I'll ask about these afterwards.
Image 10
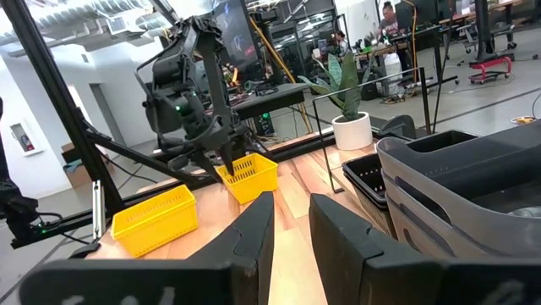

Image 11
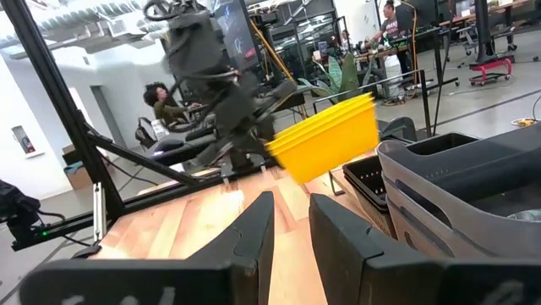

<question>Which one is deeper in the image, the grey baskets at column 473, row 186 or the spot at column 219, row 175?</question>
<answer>spot at column 219, row 175</answer>
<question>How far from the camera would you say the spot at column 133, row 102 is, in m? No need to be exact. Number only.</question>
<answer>4.4</answer>
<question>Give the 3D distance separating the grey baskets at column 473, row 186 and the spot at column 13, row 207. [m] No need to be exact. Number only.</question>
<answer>0.9</answer>
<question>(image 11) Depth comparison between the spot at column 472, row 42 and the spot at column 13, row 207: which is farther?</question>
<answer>spot at column 472, row 42</answer>
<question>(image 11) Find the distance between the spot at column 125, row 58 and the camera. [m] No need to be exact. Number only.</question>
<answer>4.2</answer>
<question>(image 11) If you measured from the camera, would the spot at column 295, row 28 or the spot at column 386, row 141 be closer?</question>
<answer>spot at column 386, row 141</answer>
